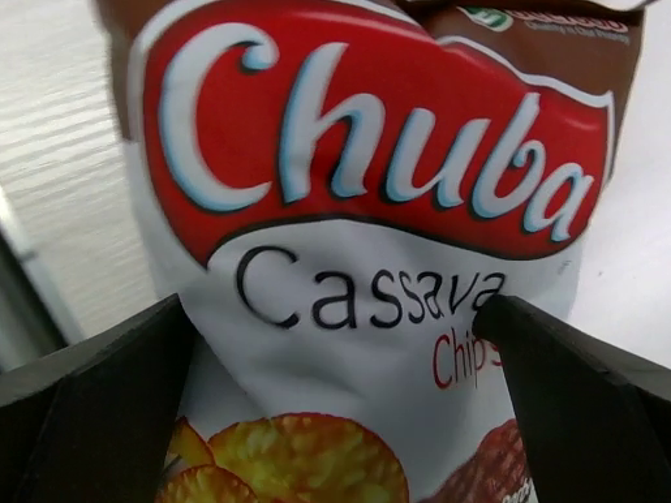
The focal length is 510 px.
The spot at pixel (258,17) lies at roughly 9.9cm from the camera.
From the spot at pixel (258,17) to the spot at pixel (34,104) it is 11.1cm.
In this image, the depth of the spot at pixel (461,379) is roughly 13.5cm.
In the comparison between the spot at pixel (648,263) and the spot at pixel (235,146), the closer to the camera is the spot at pixel (235,146).
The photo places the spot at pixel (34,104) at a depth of 17.1cm.
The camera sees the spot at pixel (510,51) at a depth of 12.3cm.
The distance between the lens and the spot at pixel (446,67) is 11.2cm.
